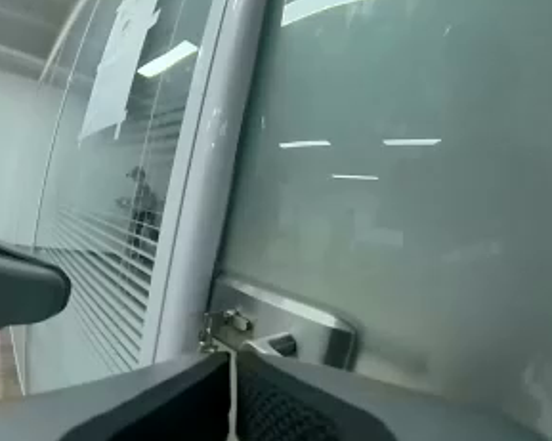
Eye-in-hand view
<question>Guess how far the spot at [260, 63] is from the lens. [cm]</question>
<answer>Approx. 33.4 centimetres.</answer>
<question>Please compute the straight-line distance between the spot at [212, 218] and the spot at [161, 321]. [cm]</question>
<answer>Approx. 14.2 centimetres.</answer>
<question>Q: distance between the spot at [195, 96] and the spot at [235, 138] in cm?</question>
<answer>Approx. 7.8 centimetres.</answer>
